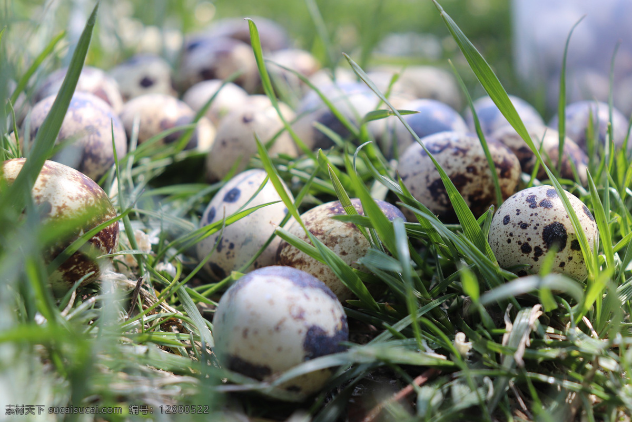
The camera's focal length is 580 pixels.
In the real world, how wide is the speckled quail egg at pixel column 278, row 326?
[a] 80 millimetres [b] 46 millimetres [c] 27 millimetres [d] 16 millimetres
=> c
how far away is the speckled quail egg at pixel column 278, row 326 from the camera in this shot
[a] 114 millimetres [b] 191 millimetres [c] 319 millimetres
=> a
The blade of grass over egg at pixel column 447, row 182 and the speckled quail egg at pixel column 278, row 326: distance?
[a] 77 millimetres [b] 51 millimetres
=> b
